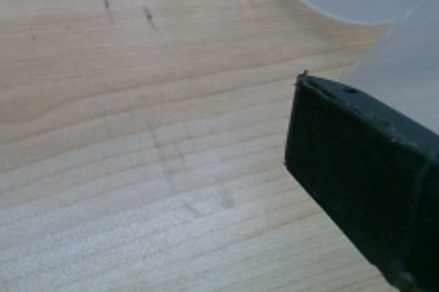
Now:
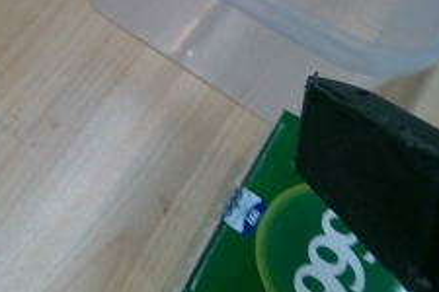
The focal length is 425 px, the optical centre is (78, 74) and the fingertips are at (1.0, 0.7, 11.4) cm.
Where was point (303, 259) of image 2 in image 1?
out of view
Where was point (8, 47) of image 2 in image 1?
[213, 73]
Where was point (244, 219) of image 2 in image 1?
out of view
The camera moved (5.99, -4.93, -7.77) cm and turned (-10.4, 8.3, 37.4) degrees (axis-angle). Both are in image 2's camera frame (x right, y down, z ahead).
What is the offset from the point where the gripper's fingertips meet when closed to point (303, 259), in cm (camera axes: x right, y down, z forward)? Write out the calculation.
Same point in image 1: out of view, so can't triangulate
Depth: about 14.7 cm
Right of the camera: about 7.9 cm
Down from the camera: about 6.5 cm
From the fingertips = (right, down, depth) - fingertips = (7.9, 6.5, 14.7) - (1.0, 0.7, 11.4) = (6.9, 5.8, 3.3) cm
Would closing now pinch that exact spot? no
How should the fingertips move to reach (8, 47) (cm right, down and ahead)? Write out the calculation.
Same point in image 1: (213, 73)
Lens distortion: small
Without the rotation = (213, 73) rotated by (10.4, -8.3, -37.4) degrees = (103, -62)
Shift in y = -62 - 47 = -109 px
Pixels from centre = -62 - 74 = -136 px
Depth = (focal length * move down - pixels from centre * move ahead) / shift = (425 * (-4.93) - (-136) * (-7.77)) / (-109) = (-2095.25 - 1056.72) / (-109) = -3151.97 / (-109) = 28.9 cm
Right of the camera = (x - centre x) * depth / focal length = (8 - 78) * 28.9 / 425 = -4.8 cm
Down from the camera = (y - centre y) * depth / focal length = (47 - 74) * 28.9 / 425 = -1.8 cm
From the fingertips = (right, down, depth) - fingertips = (-4.8, -1.8, 28.9) - (1.0, 0.7, 11.4) = (-5.8, -2.5, 17.5) cm
Would closing now pinch that exact spot? no
